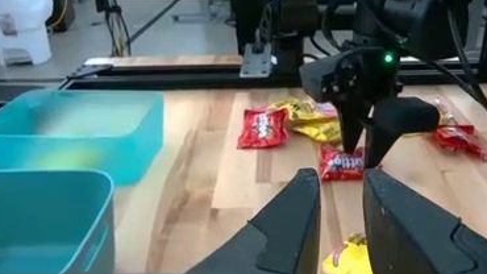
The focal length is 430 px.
(1) In pixel coordinates with the origin at the top-left and y increasing downward, which has the smaller y value: the red candy packet seen at [263, 127] or the yellow packet seen at [345, 266]?
Solution: The red candy packet.
(2) Is it false that the yellow packet seen at [345, 266] sits left of the photo's centre?
Solution: Yes.
(3) After rotating the photo 90 degrees counterclockwise, is the red candy packet seen at [263, 127] lower or higher than the yellow packet seen at [345, 266]?
Solution: Lower.
(4) Assuming the red candy packet seen at [263, 127] and the yellow packet seen at [345, 266] were identical in real size, which would cover more pixels, the red candy packet seen at [263, 127] or the yellow packet seen at [345, 266]?
Solution: The yellow packet.
